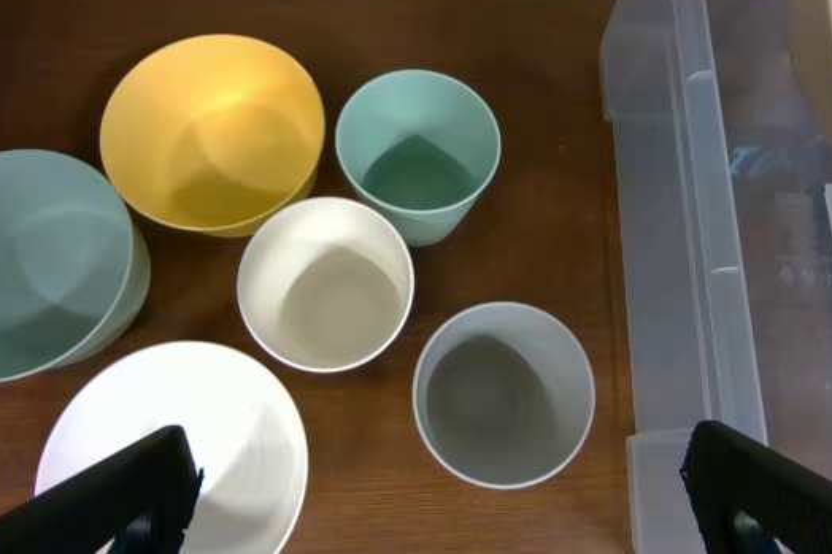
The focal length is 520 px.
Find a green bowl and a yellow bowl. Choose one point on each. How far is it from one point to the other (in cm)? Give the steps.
Green bowl: pixel (24, 269), depth ≈ 29.5 cm
Yellow bowl: pixel (215, 134), depth ≈ 32.7 cm
Offset in the image plane ≈ 12.9 cm
Depth offset = 32.7 - 29.5 = 3.2 cm
Straight-line distance = sqrt(offset in the image plane^2 + depth offset^2) = sqrt(12.9^2 + 3.2^2) = 13.3 cm
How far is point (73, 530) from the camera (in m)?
0.07
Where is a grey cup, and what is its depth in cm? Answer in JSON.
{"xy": [504, 394], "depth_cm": 29.3}
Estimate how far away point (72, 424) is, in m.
0.24
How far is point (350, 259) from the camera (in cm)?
29.4
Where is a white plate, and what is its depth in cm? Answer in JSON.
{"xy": [231, 399], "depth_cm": 27.8}
